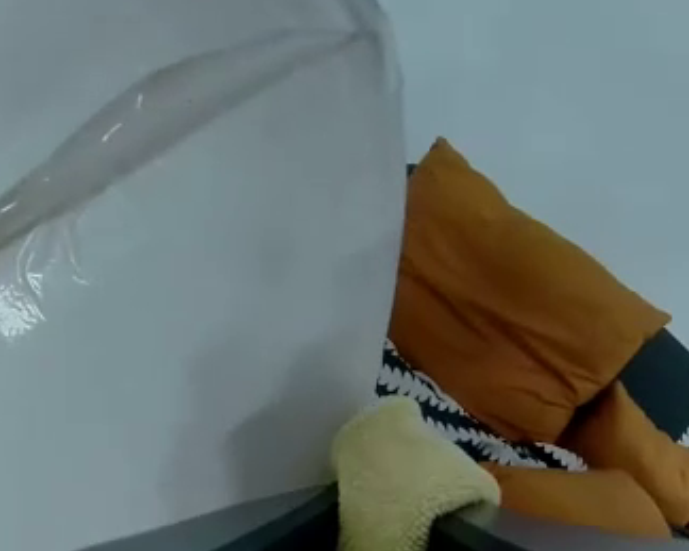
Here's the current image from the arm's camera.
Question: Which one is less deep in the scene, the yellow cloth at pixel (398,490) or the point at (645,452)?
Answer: The yellow cloth at pixel (398,490) sits closer.

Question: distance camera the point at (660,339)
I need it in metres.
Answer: Approximately 0.444 m.

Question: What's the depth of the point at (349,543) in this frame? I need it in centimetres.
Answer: Roughly 7.0 cm.

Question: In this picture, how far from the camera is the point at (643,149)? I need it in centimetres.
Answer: It's about 47.0 cm away.

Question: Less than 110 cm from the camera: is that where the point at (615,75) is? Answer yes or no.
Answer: yes

